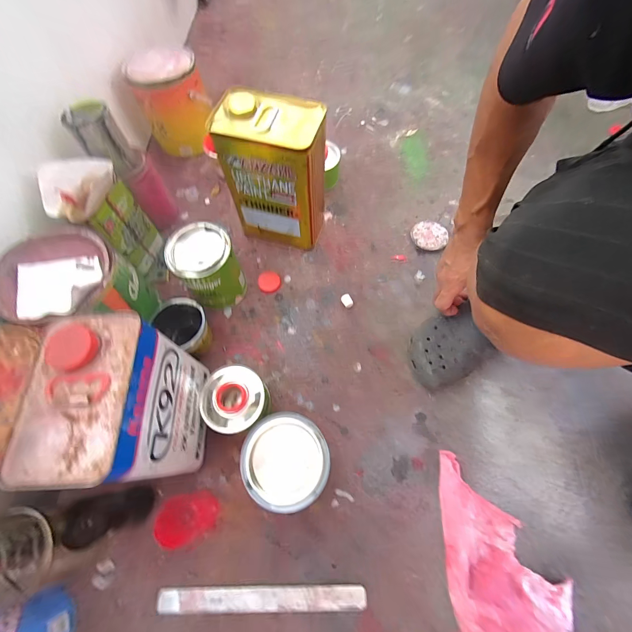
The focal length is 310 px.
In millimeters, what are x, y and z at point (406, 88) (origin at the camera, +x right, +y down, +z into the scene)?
(258, -652, 885)

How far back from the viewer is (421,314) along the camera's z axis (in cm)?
59.7

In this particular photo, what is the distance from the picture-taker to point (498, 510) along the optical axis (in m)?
0.46

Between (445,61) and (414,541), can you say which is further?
(445,61)

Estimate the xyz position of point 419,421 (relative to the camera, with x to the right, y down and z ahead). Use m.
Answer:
(0.175, 0.179, 0.521)

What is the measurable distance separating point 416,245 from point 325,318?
252 mm

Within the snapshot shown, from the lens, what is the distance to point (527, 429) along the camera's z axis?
1.681 feet

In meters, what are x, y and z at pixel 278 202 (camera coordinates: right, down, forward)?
(-0.067, -0.203, 0.555)

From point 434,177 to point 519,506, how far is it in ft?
2.23

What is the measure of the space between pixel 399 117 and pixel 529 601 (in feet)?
3.29

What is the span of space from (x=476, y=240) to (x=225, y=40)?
3.774 feet

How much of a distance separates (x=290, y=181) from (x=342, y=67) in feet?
2.33

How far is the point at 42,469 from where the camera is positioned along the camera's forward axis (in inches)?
11.01

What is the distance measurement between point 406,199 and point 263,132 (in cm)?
39.4

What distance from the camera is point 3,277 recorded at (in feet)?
1.42

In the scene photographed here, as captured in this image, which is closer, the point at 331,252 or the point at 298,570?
the point at 298,570

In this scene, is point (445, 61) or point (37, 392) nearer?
point (37, 392)

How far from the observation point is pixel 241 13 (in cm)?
117.0

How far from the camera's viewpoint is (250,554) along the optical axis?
449mm

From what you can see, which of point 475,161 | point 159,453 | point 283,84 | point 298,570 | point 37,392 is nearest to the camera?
point 37,392

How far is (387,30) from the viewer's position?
1.01 m

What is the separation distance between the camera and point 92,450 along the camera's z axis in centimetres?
28.5

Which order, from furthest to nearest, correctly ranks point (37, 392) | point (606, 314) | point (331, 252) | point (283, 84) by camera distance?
point (283, 84) → point (331, 252) → point (37, 392) → point (606, 314)
